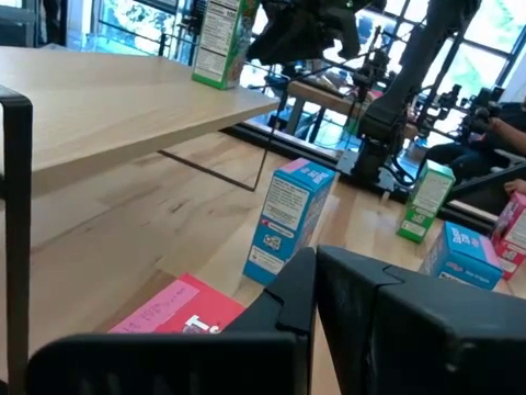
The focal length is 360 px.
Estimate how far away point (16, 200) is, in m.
0.15
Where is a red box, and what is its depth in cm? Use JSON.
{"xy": [524, 221], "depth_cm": 52.5}
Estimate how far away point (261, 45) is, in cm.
44.9
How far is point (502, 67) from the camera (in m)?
3.51
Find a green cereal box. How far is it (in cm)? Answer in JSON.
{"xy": [237, 25], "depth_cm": 41.2}
